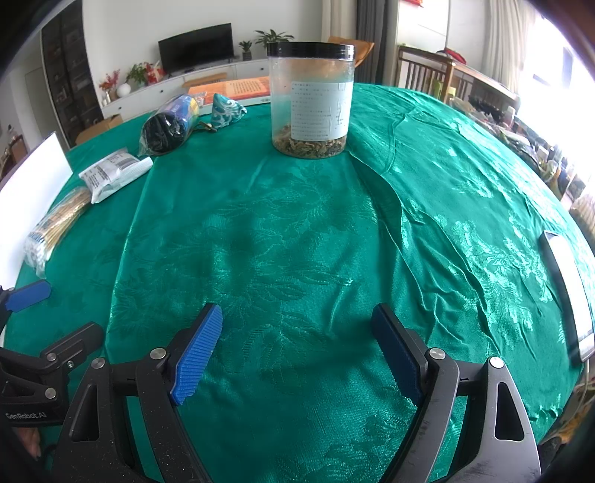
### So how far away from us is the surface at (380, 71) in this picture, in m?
1.820m

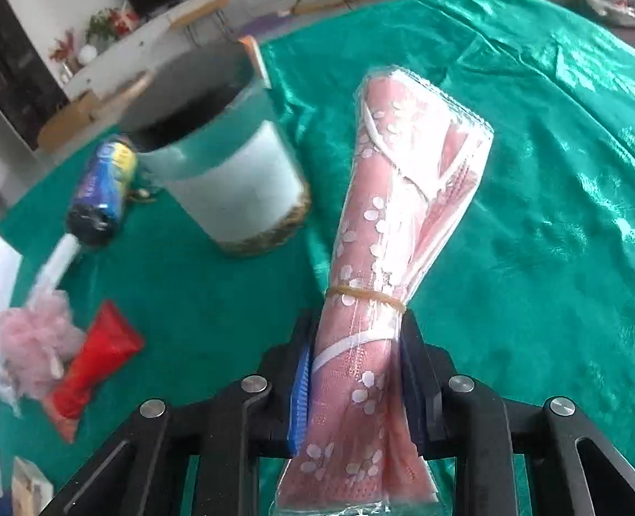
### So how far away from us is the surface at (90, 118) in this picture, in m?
2.176m

